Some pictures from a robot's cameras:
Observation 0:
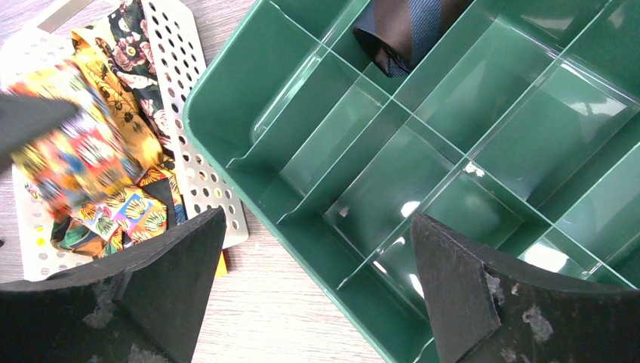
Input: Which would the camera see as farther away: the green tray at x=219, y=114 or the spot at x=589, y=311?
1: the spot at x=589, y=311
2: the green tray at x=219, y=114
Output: 2
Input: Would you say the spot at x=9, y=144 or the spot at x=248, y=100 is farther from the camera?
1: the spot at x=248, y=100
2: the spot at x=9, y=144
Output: 1
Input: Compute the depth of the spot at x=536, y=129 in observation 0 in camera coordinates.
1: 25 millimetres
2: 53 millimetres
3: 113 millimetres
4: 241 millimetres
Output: 4
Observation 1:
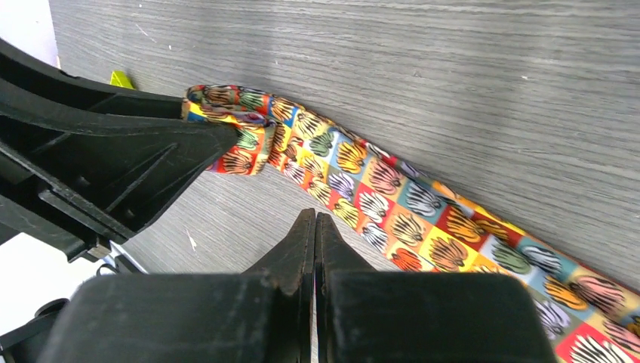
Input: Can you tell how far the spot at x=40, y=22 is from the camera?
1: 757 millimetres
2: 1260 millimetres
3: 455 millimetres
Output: 3
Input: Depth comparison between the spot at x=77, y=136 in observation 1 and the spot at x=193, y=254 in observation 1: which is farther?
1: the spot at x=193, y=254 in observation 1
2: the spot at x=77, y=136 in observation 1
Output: 1
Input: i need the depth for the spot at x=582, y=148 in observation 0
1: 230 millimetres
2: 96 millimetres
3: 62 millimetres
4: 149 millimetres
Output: 1
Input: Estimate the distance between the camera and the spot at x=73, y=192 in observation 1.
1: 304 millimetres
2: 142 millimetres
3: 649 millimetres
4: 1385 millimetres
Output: 2
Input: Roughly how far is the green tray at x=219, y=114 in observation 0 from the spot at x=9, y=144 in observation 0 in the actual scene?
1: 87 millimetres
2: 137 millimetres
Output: 2
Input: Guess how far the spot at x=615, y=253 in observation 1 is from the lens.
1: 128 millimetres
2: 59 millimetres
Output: 1
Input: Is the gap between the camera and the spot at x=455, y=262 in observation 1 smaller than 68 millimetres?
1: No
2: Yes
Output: 1
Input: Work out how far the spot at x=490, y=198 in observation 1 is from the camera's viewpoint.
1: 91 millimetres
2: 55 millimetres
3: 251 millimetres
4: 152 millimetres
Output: 4
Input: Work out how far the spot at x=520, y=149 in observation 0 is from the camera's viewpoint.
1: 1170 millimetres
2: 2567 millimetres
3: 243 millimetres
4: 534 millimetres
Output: 3
